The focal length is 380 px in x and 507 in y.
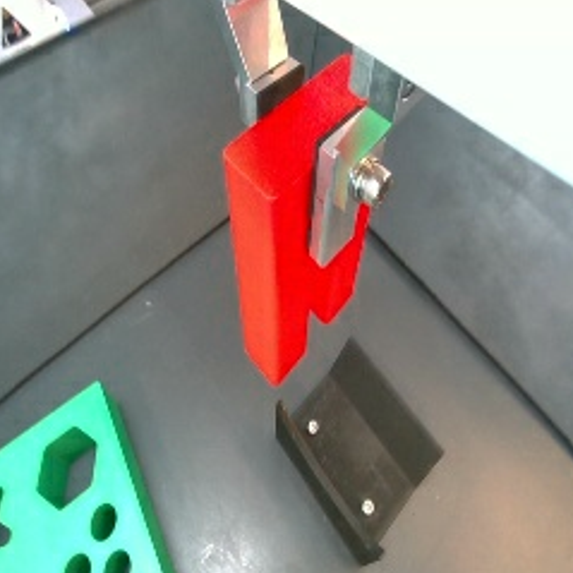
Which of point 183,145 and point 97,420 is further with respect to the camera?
point 183,145

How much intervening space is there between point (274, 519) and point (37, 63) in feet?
1.371

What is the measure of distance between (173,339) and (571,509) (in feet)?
1.395

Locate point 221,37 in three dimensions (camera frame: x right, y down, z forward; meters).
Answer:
(-0.081, -0.233, 0.464)

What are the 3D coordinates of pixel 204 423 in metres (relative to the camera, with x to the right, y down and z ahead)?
(-0.086, 0.108, 0.391)

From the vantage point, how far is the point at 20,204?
37.8cm

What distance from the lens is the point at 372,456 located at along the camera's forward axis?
37.5 centimetres

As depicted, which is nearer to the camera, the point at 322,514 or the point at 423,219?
the point at 322,514

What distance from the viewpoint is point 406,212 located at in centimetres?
47.0

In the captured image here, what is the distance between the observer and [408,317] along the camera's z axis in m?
0.449

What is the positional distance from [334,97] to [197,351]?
1.061ft

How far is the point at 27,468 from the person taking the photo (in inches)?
12.56

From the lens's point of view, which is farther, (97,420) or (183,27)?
(183,27)

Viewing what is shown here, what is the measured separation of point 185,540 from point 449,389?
296 millimetres

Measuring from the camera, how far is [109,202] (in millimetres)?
421

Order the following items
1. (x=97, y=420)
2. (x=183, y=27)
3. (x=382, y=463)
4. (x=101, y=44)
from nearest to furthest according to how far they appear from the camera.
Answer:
(x=97, y=420)
(x=382, y=463)
(x=101, y=44)
(x=183, y=27)

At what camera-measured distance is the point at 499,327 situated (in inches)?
16.42

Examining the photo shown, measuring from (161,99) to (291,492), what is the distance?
358 millimetres

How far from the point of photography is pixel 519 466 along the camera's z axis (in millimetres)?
382

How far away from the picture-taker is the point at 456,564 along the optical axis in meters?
0.344

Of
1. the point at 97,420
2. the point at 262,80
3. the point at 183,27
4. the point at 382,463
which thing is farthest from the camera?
the point at 183,27

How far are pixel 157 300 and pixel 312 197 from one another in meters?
0.359

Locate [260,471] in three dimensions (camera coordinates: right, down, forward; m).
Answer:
(-0.026, 0.138, 0.373)
